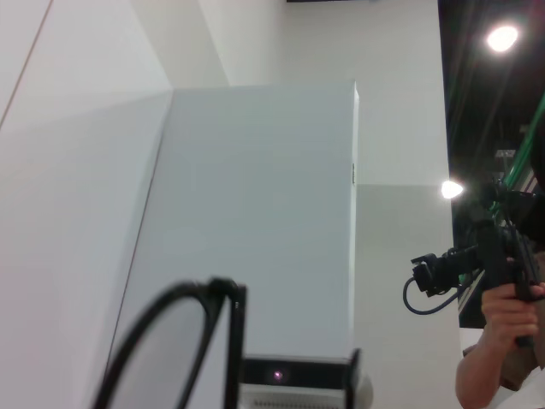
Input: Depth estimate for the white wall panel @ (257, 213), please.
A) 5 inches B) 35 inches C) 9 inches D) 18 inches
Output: B
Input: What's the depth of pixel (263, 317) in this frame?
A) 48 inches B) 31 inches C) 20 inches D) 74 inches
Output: B
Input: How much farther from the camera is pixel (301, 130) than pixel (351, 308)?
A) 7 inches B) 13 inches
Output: A
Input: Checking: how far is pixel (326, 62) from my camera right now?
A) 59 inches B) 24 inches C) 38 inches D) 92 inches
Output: D
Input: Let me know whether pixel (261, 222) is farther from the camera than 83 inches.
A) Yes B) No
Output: B
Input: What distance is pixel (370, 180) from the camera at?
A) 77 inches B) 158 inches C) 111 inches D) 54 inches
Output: A
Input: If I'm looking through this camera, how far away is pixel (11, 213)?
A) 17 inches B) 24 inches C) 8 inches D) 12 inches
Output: B
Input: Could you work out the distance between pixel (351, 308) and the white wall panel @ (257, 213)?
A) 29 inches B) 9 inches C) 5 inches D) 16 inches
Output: B
